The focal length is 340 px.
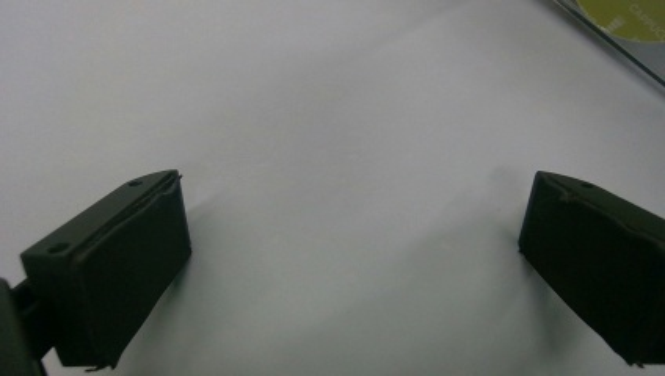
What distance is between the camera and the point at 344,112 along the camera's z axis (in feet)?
0.366

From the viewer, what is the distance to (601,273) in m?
0.062

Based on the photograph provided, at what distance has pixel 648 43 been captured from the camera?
0.112m

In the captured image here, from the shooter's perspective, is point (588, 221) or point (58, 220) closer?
point (588, 221)

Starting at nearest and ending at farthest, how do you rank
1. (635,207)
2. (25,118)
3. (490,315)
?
(635,207) < (490,315) < (25,118)

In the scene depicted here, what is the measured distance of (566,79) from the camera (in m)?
0.118

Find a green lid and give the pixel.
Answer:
(626,16)

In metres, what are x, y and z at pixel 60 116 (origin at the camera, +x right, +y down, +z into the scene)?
(-0.088, -0.023, 0.110)

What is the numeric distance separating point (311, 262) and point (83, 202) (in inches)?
2.69

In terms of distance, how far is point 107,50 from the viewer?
122 mm

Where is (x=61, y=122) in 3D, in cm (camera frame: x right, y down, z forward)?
(-8.7, -2.1, 10.9)

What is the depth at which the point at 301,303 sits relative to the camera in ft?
0.290

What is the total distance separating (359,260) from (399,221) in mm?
16

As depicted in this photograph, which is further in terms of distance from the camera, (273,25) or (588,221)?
(273,25)

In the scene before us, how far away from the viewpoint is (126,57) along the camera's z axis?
0.120 m

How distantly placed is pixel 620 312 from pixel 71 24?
0.183 meters

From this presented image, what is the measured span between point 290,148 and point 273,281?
0.041 metres

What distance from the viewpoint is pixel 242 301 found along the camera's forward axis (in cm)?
8.8
